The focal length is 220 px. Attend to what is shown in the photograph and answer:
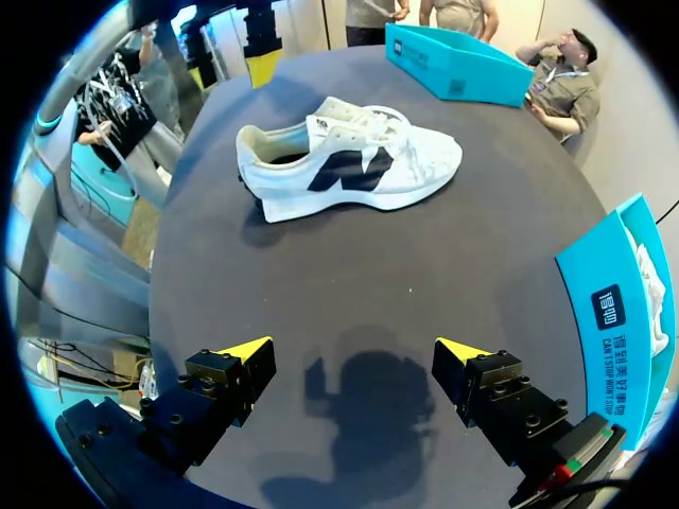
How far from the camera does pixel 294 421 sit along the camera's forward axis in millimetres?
193

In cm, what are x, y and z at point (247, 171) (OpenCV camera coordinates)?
(-11.6, -9.7, 20.8)

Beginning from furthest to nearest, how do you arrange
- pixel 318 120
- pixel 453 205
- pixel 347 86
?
pixel 347 86 > pixel 453 205 > pixel 318 120

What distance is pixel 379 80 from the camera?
0.43 meters

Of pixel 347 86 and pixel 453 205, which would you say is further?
pixel 347 86

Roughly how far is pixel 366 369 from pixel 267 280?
0.15 m

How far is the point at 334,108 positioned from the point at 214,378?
0.27 metres

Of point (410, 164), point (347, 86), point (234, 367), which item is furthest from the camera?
point (347, 86)

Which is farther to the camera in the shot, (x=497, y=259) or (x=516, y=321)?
(x=497, y=259)

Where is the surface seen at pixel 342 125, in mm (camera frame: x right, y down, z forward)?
(-12, -133, 191)

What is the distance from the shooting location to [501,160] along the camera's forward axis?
310 millimetres

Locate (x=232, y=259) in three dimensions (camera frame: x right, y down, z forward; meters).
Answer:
(-0.164, -0.002, 0.269)

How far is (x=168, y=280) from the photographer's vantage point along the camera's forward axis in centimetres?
26.4

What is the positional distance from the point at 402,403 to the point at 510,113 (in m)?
0.66

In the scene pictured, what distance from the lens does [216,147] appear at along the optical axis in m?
0.37

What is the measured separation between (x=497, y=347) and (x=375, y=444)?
0.576 feet

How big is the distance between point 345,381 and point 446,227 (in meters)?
0.22

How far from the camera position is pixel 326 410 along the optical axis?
0.20m

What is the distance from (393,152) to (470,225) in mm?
139

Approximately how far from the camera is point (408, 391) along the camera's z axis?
0.20 metres

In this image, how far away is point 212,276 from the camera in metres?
0.26

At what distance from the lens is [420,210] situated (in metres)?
0.28

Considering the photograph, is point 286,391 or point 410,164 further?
point 410,164
